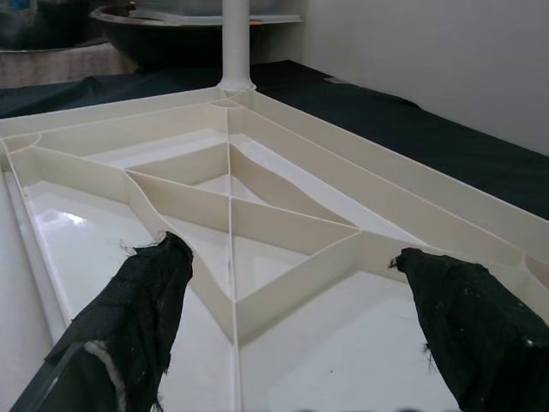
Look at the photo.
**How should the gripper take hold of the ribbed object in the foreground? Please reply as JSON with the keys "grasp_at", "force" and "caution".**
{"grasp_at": "one of the raised ribs, with a finger on each side", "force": "gentle but firm", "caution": "avoid bending the thin ribs or striking the upright post"}

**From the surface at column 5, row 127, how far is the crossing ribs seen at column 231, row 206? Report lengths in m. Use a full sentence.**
The segment joining the surface at column 5, row 127 and the crossing ribs seen at column 231, row 206 has a length of 0.22 m.

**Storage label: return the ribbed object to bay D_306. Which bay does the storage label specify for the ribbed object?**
The label specifies bay D_306.

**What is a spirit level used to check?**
A spirit level is used to check whether a surface is perfectly horizontal or vertical.

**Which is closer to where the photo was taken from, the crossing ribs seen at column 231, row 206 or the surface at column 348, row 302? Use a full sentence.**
When the crossing ribs seen at column 231, row 206 and the surface at column 348, row 302 are compared by distance to the camera, the closer is the surface at column 348, row 302.

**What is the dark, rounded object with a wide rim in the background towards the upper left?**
A bowl.

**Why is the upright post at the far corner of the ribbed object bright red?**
It is not red; it is off-white.

